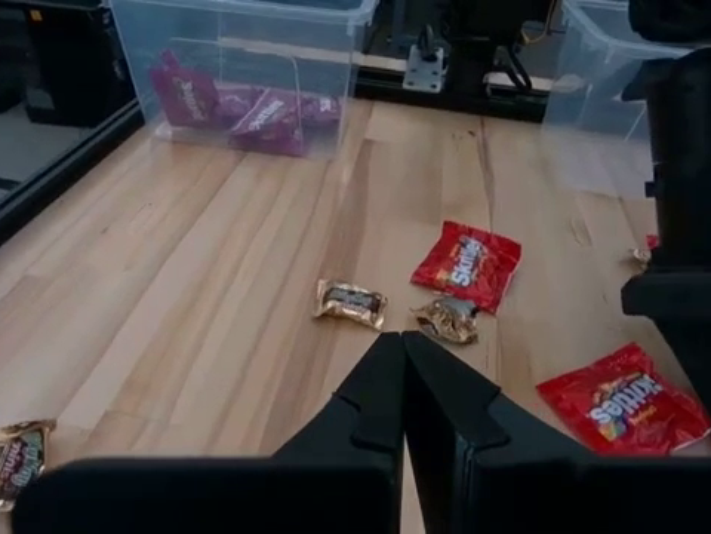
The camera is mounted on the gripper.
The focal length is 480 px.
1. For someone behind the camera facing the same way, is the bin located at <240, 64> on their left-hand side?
yes
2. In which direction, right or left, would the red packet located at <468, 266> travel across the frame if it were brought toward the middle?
left
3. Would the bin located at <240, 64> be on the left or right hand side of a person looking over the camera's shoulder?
left
